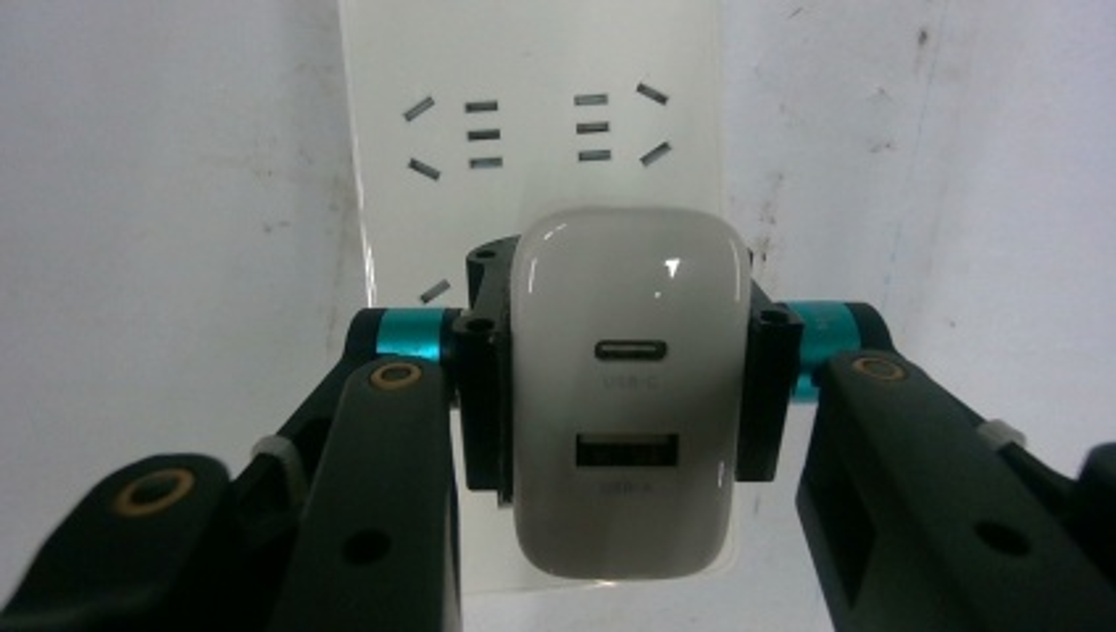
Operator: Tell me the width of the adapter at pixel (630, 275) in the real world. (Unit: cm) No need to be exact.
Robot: 3
